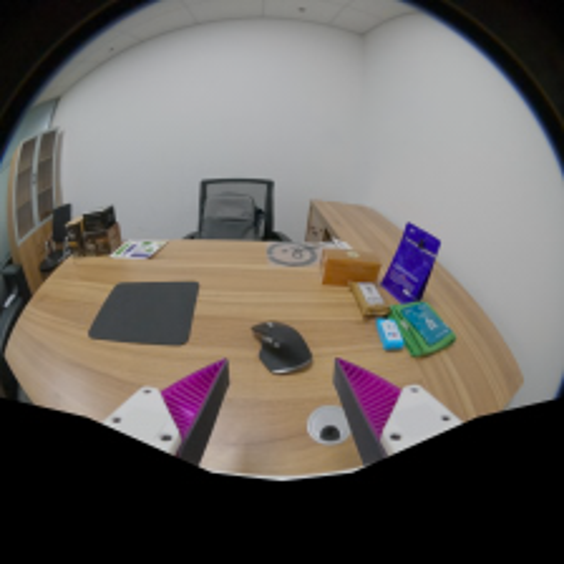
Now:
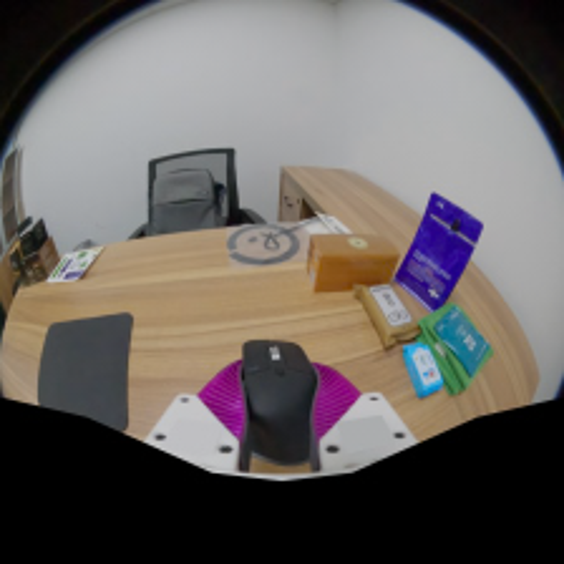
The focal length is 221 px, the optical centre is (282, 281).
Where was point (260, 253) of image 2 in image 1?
[289, 259]
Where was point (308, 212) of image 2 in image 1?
[327, 238]
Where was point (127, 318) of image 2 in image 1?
[194, 284]
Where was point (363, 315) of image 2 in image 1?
[353, 300]
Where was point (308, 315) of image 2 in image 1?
[316, 295]
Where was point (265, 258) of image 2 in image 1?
[292, 262]
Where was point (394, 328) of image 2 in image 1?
[369, 305]
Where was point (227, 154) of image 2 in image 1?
[267, 185]
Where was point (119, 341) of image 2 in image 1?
[188, 295]
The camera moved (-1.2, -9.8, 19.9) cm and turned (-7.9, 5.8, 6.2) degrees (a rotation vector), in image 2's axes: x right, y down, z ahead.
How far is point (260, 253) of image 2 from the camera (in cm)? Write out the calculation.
Same point in image 1: (289, 259)
Lens distortion: small
Without the rotation = (289, 259) rotated by (7.9, -5.8, -6.2) degrees = (262, 228)
Parallax in y = 228 - 253 = -25 px
Pixels from centre = 228 - 281 = -53 px
Depth = (focal length * move down - pixels from centre * move ahead) / parallax = (221 * (-9.8) - (-53) * 19.9) / (-25) = (-2165.8 - (-1054.7)) / (-25) = -1111.1 / (-25) = 44.4 cm
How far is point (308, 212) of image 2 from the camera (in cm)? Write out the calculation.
Same point in image 1: (327, 238)
Lens distortion: small
Without the rotation = (327, 238) rotated by (7.9, -5.8, -6.2) degrees = (299, 203)
Parallax in x = 299 - 308 = -9 px, too small to triangulate
Depth ~ 90.3 cm
